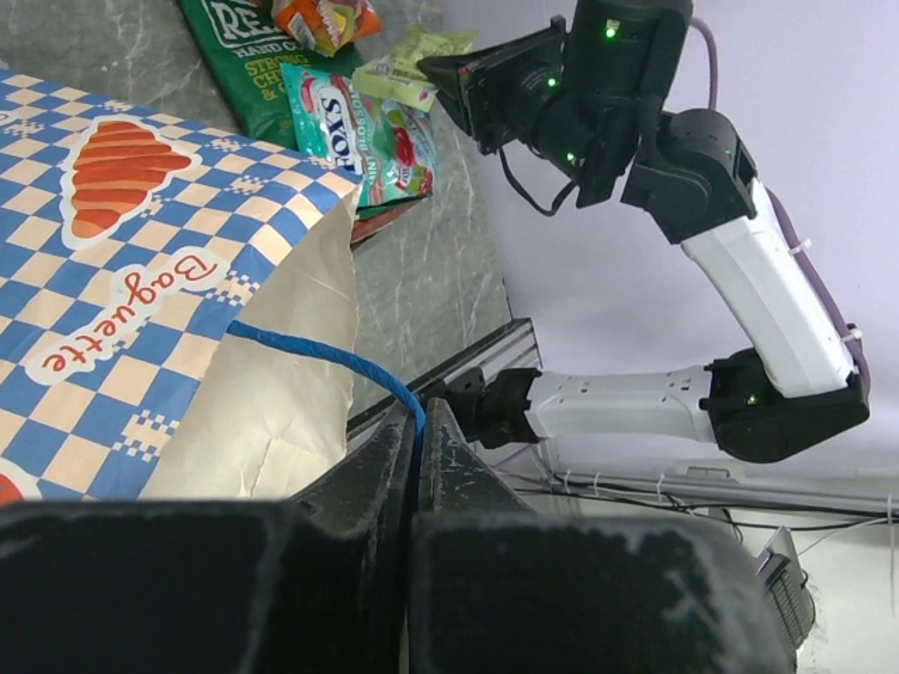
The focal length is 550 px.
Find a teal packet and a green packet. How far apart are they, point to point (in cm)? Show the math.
Teal packet: pixel (379, 139), depth ≈ 55.7 cm
Green packet: pixel (245, 49), depth ≈ 49.0 cm
Offset in the image plane ≈ 12.8 cm
Depth offset = 55.7 - 49.0 = 6.7 cm
Distance = sqrt(offset in the image plane^2 + depth offset^2) = sqrt(12.8^2 + 6.7^2) = 14.4 cm
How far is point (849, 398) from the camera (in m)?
0.418
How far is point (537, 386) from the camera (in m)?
0.630
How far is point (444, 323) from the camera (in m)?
0.761
